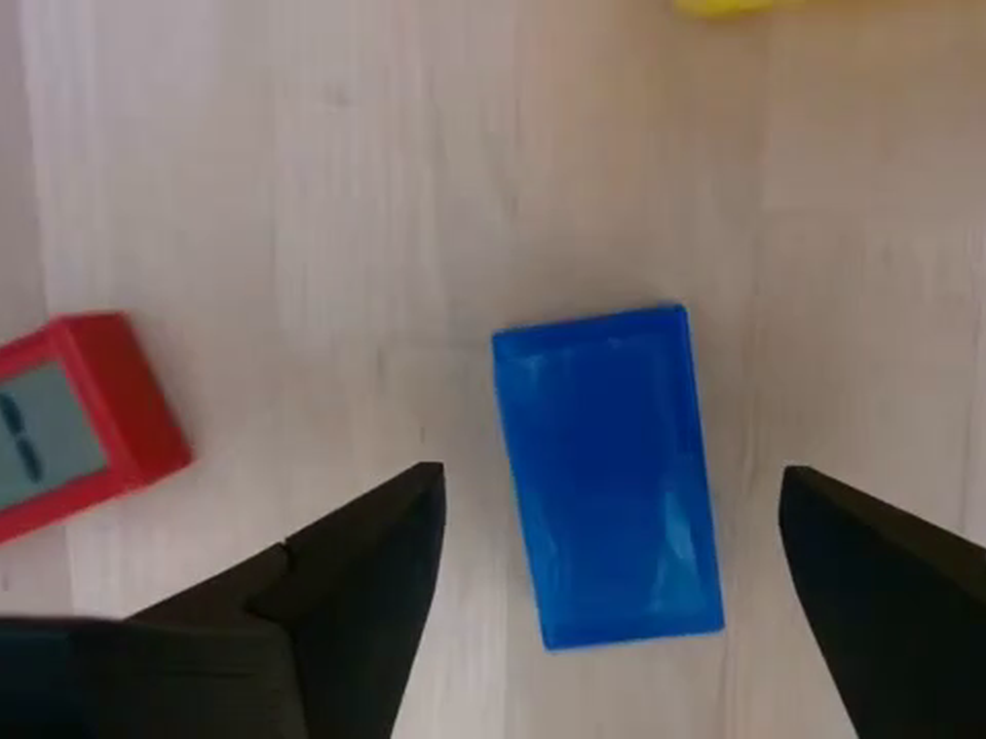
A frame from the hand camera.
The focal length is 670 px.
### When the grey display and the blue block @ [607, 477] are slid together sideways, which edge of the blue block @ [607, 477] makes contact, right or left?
left

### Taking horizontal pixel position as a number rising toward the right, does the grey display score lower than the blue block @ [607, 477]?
yes

